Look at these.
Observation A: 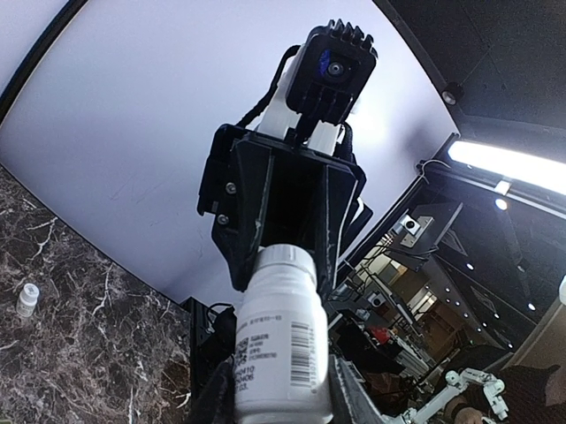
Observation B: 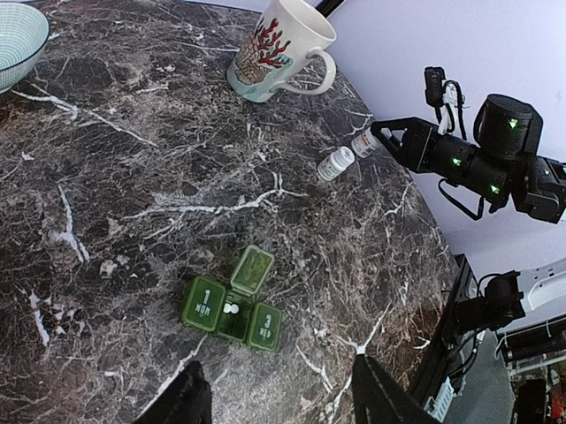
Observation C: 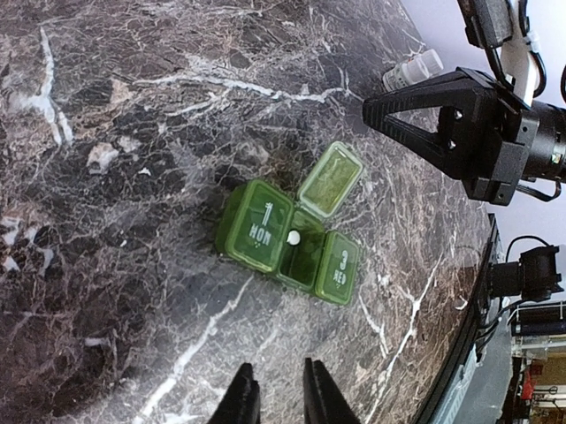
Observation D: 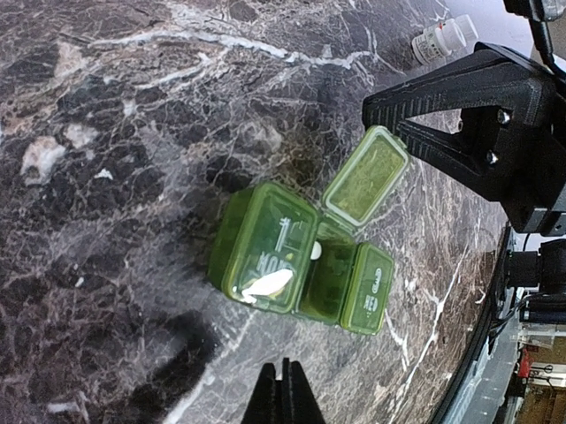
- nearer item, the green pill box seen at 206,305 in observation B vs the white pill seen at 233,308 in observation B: the green pill box
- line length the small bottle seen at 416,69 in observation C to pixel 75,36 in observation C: 306 millimeters
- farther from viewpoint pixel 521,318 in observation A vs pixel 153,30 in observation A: pixel 521,318 in observation A
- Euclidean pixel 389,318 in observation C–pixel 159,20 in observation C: 280 millimeters
